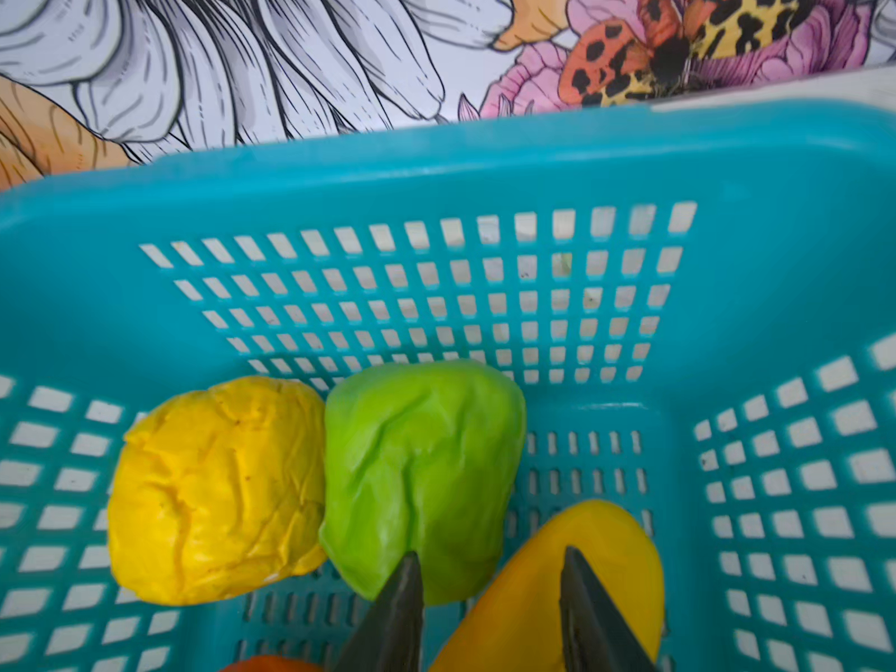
Is the yellow fruit near column 216, row 500 to the gripper's left or to its right? Tell me briefly.
Answer: left
How much farther forward along the tool axis is the yellow fruit near column 216, row 500 than the fingertips? Answer in centimeters. Tell me briefly.
Answer: About 1.8cm, forward only.
how far is the yellow fruit near column 216, row 500 off the gripper line vertically in the hand cam
Answer in centimeters. Tell me briefly.
Answer: Jog 0.5cm up.
